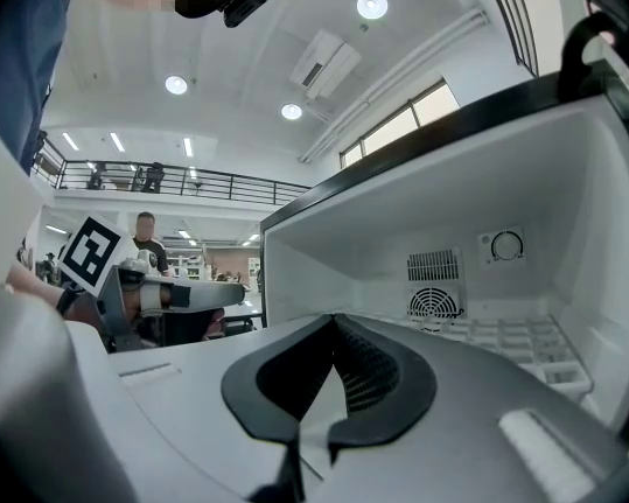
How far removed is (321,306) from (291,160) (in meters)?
5.76

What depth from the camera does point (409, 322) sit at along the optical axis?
279 mm

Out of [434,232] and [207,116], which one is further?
[207,116]

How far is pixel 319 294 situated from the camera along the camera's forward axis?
0.34 m

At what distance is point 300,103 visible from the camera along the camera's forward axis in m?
3.66

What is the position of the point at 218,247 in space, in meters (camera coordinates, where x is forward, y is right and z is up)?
(5.341, -3.037, 0.067)

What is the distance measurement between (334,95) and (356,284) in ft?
16.46

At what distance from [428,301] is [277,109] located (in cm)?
542.2

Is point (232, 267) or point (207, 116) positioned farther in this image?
point (232, 267)

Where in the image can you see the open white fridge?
(425,205)

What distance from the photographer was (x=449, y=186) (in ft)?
0.31

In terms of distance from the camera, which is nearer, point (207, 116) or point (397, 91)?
point (397, 91)

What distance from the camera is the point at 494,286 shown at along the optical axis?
0.18 m

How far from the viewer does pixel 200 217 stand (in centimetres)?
411.3

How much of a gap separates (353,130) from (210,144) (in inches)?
152.94

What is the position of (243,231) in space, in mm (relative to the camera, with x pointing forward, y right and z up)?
(5336, -2219, 587)

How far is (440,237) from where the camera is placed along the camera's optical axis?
0.24 metres

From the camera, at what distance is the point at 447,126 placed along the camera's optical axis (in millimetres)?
65
